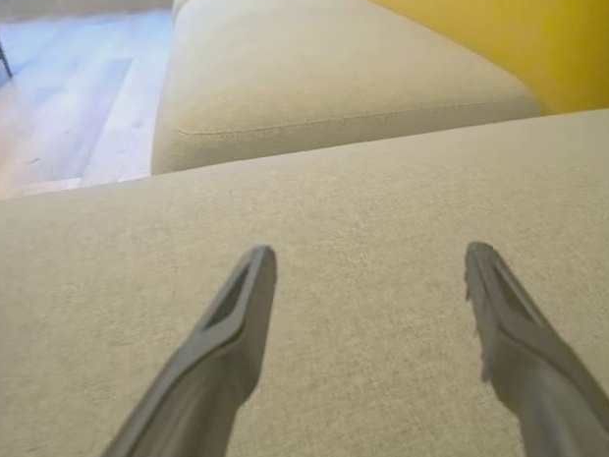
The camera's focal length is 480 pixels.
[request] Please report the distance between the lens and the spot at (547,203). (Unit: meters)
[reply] Approximately 0.318 meters.
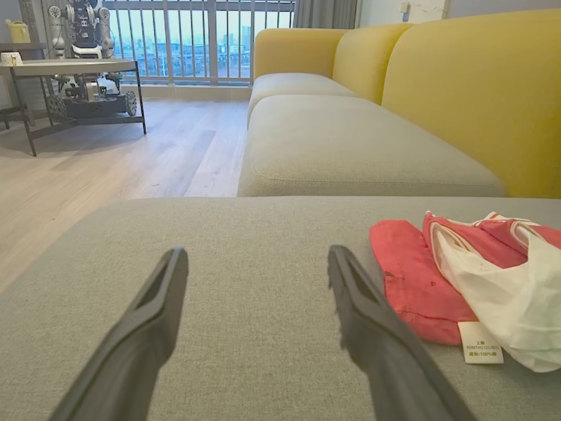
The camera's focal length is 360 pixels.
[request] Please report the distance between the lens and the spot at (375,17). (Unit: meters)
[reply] Approximately 2.849 meters.
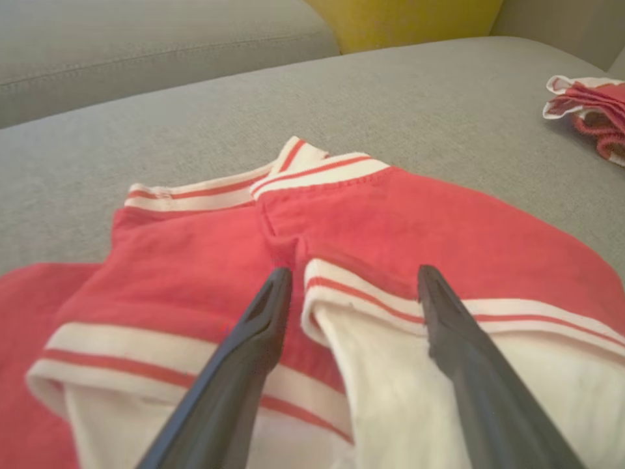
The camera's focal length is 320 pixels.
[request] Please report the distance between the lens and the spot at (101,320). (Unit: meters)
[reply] Approximately 0.088 meters.
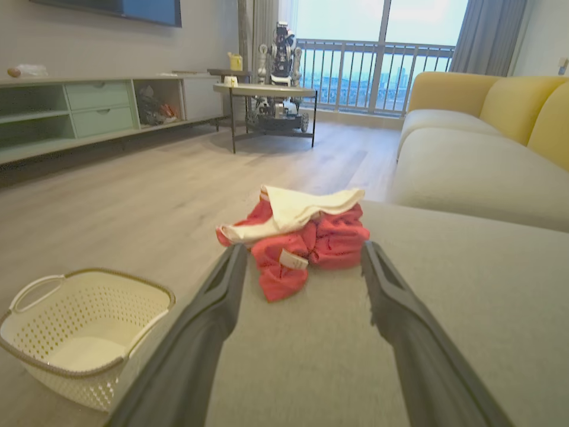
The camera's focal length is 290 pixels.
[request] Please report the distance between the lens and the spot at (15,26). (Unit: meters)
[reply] Approximately 1.617 meters.
